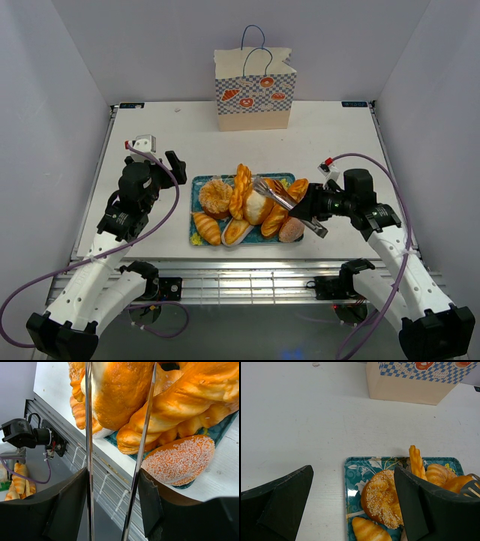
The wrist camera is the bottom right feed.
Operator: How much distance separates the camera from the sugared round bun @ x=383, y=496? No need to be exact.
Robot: 32 centimetres
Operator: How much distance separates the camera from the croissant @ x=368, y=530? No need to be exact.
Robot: 31 centimetres
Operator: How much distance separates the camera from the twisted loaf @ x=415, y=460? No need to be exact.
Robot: 37 centimetres
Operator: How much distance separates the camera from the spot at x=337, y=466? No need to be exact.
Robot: 39 centimetres
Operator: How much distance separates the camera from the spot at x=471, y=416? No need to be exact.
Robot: 61 centimetres
